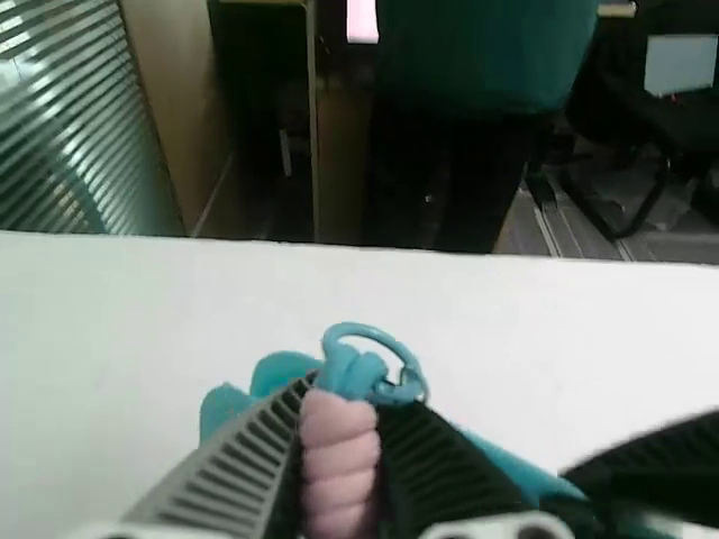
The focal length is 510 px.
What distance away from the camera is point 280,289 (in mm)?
472

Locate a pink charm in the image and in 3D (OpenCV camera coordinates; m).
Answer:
(336, 472), at (-0.005, 0.038, 0.095)

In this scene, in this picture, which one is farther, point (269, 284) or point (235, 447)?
point (269, 284)

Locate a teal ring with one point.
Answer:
(356, 331)

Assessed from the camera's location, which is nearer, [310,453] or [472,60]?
[310,453]

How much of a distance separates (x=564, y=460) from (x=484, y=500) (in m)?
0.31

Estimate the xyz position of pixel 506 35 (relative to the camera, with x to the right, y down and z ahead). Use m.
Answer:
(0.214, -0.345, 0.751)

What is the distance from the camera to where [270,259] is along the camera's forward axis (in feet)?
1.66

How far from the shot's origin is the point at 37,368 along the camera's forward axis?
0.39 metres

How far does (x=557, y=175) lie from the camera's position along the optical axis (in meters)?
2.09

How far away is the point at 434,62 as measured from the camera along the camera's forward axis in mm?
803

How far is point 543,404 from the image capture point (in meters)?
0.39

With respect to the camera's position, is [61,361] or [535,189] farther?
[535,189]

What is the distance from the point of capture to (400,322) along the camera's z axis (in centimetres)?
44.5

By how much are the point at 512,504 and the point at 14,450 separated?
1.241 feet

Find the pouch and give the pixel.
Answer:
(242, 399)

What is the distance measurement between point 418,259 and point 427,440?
1.377 ft

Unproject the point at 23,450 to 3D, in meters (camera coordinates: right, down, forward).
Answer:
(-0.228, 0.122, 0.342)

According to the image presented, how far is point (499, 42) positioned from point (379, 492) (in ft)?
2.60

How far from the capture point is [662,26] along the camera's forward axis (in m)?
1.47
